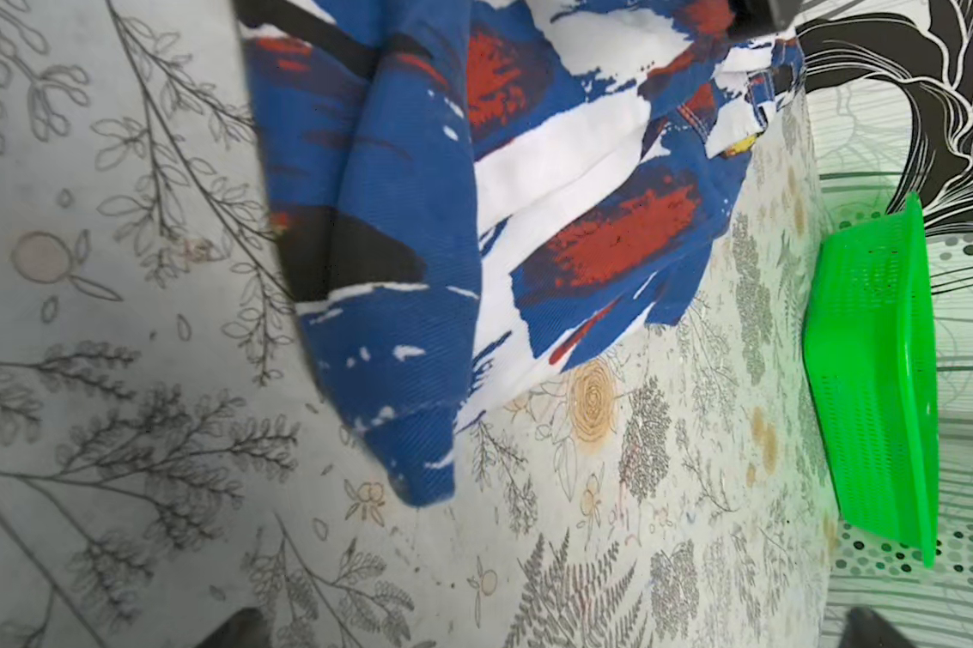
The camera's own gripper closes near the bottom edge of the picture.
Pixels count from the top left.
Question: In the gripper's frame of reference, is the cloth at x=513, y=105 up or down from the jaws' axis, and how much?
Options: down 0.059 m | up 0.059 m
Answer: up 0.059 m

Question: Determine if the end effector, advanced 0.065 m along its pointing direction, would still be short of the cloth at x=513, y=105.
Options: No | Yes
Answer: Yes

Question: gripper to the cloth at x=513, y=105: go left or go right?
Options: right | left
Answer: left

